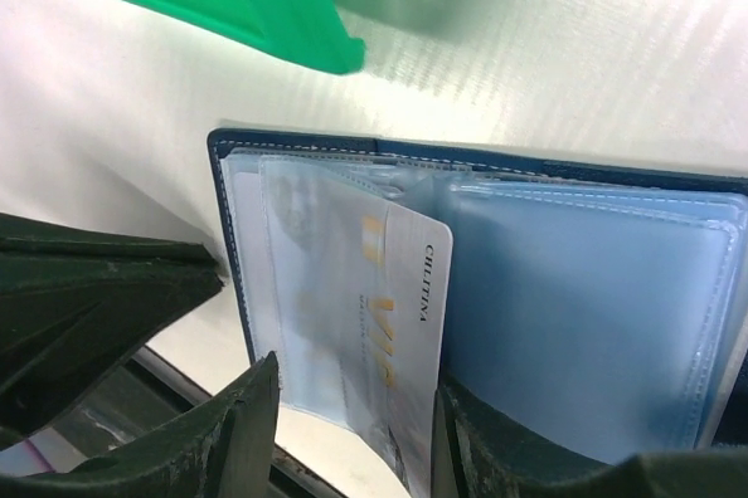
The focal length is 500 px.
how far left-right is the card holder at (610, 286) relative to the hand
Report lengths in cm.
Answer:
right by 5.9
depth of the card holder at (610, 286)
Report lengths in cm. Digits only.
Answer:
10.8
